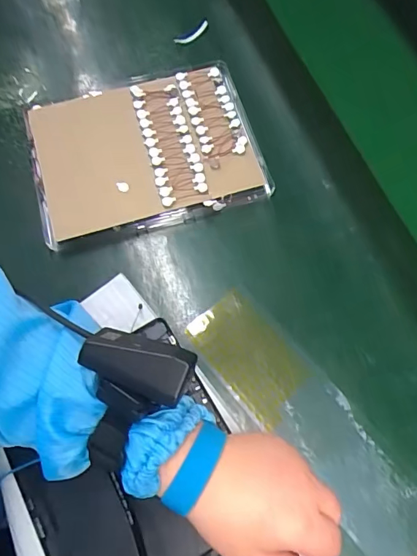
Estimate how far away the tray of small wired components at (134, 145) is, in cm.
43.7
